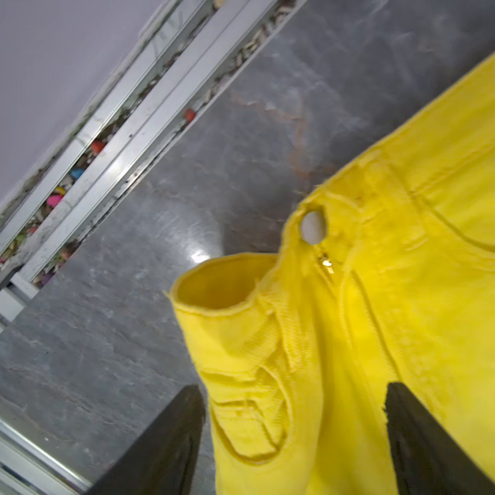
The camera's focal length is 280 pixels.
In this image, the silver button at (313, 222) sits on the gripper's right.
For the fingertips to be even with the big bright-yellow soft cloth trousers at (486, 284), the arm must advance 6.4 cm.
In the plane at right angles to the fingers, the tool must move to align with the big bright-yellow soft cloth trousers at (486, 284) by 11.0 cm right and 0.1 cm up.
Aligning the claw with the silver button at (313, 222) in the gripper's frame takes 1.4 cm right and 3.1 cm up.
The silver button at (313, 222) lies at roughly 14.7 cm from the camera.
